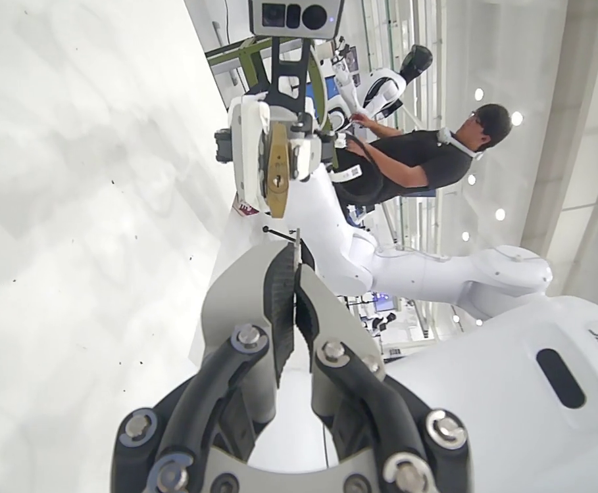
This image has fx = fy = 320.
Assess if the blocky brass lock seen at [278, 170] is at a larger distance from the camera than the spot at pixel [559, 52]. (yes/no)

no

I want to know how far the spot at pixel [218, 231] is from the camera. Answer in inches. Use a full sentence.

The distance between the lens and the spot at pixel [218, 231] is 20.1in.

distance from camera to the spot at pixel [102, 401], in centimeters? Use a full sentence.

The distance from the camera to the spot at pixel [102, 401] is 23.4cm.

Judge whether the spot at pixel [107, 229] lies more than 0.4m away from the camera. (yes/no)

no

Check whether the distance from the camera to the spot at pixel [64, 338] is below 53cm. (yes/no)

yes

